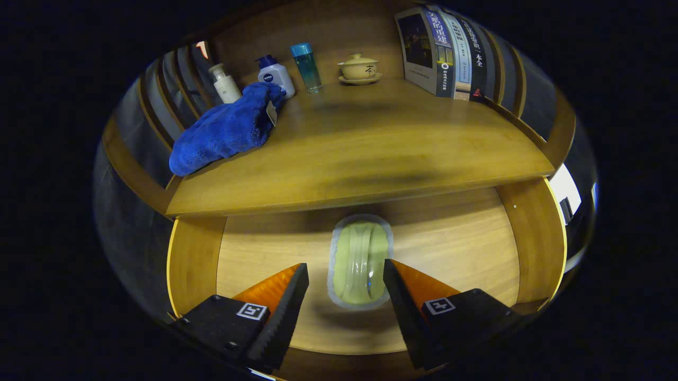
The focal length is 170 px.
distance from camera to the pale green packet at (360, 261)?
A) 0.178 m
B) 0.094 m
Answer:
A) 0.178 m
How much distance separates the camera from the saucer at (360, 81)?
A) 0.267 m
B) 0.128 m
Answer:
A) 0.267 m
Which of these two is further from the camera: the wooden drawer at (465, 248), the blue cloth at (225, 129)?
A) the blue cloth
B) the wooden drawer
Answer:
B) the wooden drawer
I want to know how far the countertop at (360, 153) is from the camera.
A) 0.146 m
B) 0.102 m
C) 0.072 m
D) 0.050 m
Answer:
A) 0.146 m
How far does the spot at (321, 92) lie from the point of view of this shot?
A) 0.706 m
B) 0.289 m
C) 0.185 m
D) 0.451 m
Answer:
B) 0.289 m
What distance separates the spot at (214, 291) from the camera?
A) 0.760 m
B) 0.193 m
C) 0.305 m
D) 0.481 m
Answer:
B) 0.193 m
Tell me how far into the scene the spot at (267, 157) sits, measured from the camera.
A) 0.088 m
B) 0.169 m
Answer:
B) 0.169 m
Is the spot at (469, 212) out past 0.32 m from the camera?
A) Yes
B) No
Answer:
B) No
